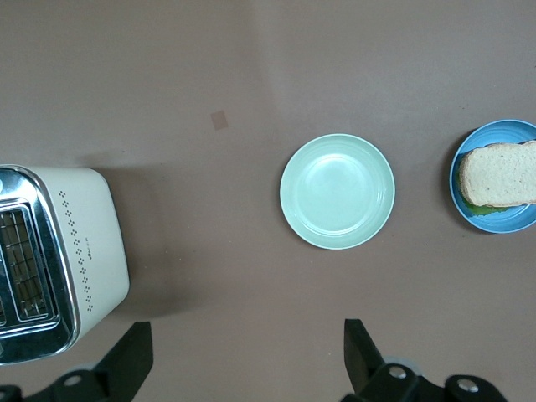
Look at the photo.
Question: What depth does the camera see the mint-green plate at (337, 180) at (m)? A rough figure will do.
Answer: 0.58

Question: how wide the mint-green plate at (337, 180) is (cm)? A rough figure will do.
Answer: 20

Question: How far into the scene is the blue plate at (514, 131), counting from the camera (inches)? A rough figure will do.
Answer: 22

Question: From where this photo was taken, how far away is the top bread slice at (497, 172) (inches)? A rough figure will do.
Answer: 21

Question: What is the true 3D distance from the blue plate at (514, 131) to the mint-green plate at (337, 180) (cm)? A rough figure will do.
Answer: 33

